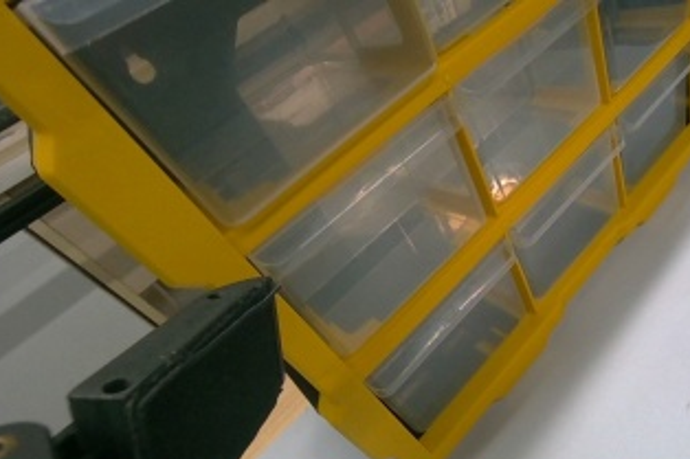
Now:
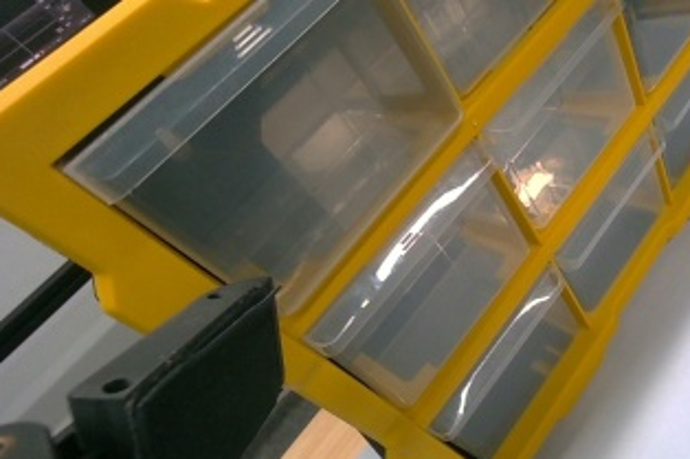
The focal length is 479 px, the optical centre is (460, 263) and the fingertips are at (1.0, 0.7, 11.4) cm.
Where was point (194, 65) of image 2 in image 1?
out of view
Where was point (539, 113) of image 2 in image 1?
[510, 88]
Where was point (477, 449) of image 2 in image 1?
[412, 418]
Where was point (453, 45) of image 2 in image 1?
[438, 16]
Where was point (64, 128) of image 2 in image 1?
out of view
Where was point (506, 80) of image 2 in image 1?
[482, 45]
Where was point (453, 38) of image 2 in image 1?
[440, 15]
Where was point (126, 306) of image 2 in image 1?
[64, 174]
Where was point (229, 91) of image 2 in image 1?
out of view
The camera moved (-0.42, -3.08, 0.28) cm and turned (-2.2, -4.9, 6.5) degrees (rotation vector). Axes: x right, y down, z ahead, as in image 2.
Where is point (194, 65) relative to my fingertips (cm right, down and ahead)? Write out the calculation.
In image 1: out of view, so can't triangulate
Estimated depth ≈ 13.0 cm
Right of the camera = (x − centre x) × depth / focal length = (194 − 460) × 13.0 / 479 = -7.2 cm
Down from the camera = (y − centre y) × depth / focal length = (65 − 263) × 13.0 / 479 = -5.4 cm
Offset = (right, down, depth) − fingertips = (-7.2, -5.4, 13.0) − (1.0, 0.7, 11.4) = (-8.2, -6.1, 1.6) cm
Is that point where the fingertips would close? no
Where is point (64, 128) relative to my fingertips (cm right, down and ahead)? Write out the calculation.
In image 1: out of view, so can't triangulate
Estimated depth ≈ 11.9 cm
Right of the camera ≈ -10.0 cm
Down from the camera ≈ -3.4 cm
Offset = (right, down, depth) − fingertips = (-10.0, -3.4, 11.9) − (1.0, 0.7, 11.4) = (-11.0, -4.1, 0.5) cm
Is that point where the fingertips would close? no
